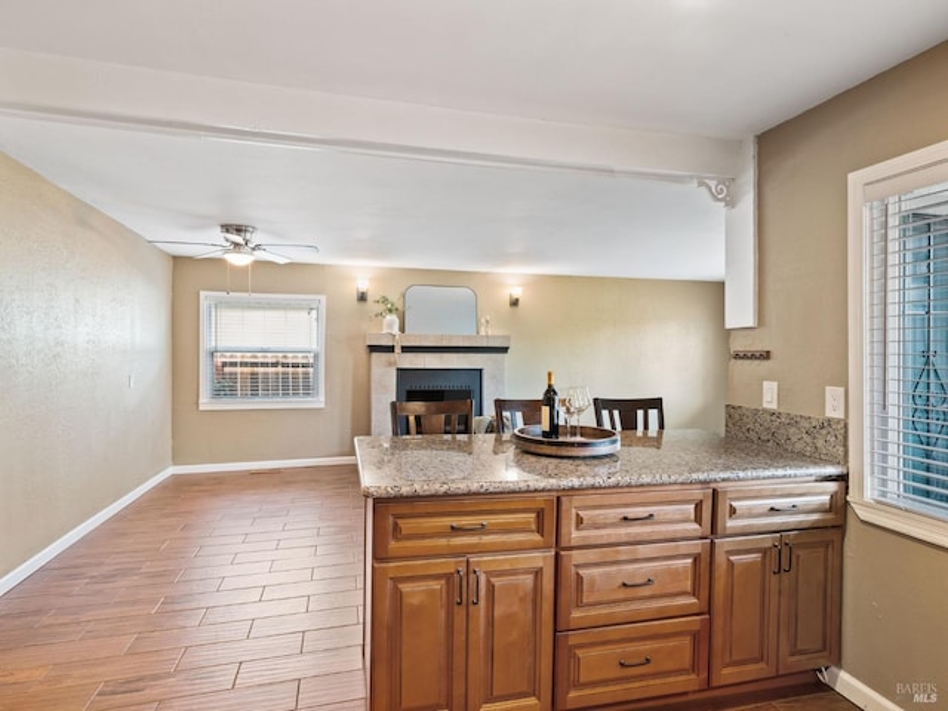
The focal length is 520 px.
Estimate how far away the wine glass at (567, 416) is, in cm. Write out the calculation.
Endpoints: (567, 390), (576, 431)
True size: about 19.6 cm
Size in pixels = sqrt((576 - 567)^2 + (431 - 390)^2) = 42 px
Depth = focal length * true size / size in pixels = 520 * 19.6 / 42 = 242.7 cm
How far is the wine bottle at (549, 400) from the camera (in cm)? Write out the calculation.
Endpoints: (550, 370), (550, 438)
True size: about 30.8 cm
Size in pixels = 438 - 370 = 68 px
Depth = focal length * true size / size in pixels = 520 * 30.8 / 68 = 235.5 cm
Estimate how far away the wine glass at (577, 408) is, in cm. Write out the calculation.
Endpoints: (577, 387), (578, 428)
True size: about 19.2 cm
Size in pixels = sqrt((578 - 577)^2 + (428 - 387)^2) = 41 px
Depth = focal length * true size / size in pixels = 520 * 19.2 / 41 = 243.5 cm
